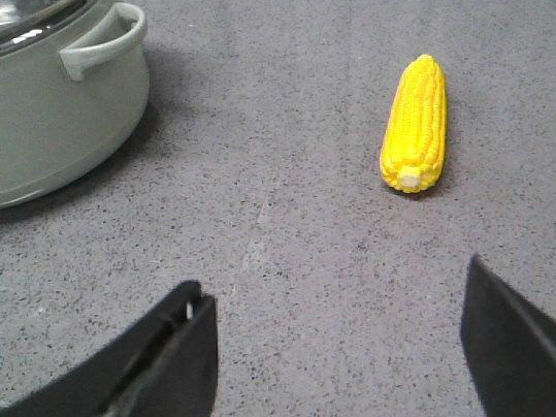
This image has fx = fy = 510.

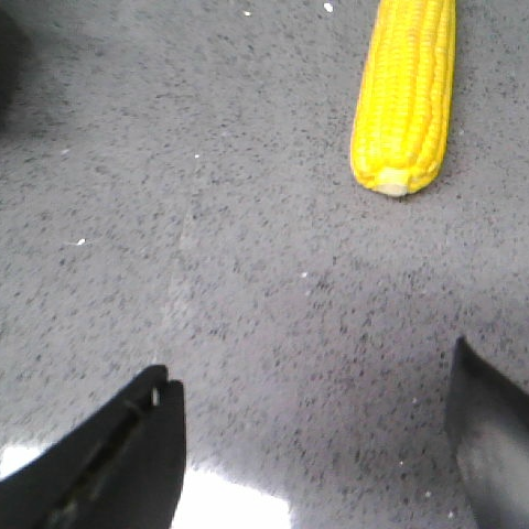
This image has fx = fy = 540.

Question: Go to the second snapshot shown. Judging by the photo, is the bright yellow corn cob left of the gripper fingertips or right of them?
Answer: right

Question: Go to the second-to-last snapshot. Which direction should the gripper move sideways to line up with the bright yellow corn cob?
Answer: right

